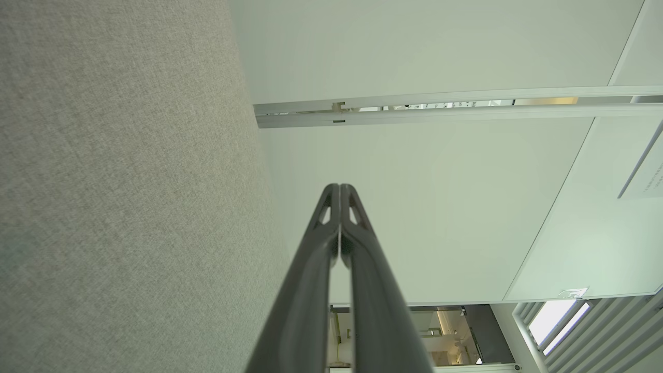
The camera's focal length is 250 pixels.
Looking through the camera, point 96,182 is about one hundred forty millimetres away.
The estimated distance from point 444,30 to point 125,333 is seven hundred sixty-four millimetres.
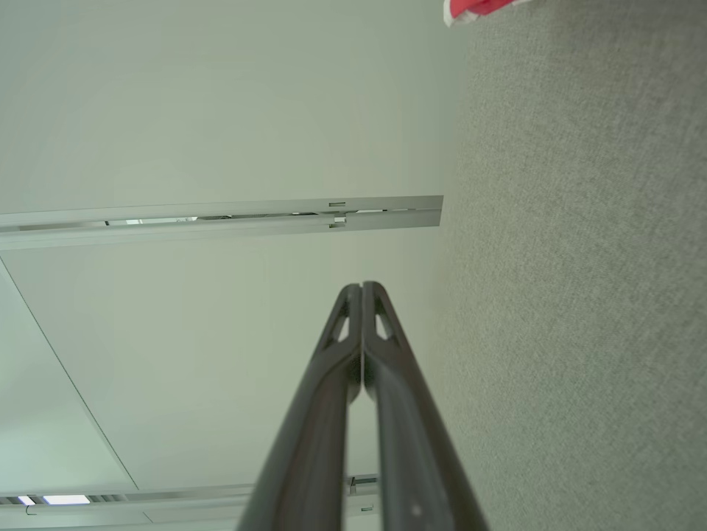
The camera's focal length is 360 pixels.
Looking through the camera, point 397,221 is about eight hundred thirteen millimetres away.
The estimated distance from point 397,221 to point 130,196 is five hundred sixty-eight millimetres.
